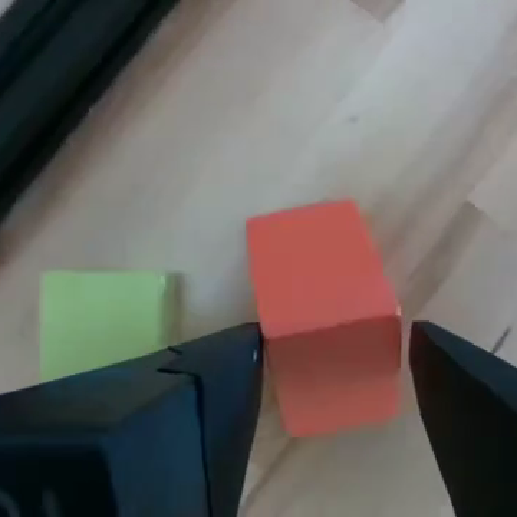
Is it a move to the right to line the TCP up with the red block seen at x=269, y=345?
No.

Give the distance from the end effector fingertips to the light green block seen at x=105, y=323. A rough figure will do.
Around 5 centimeters.

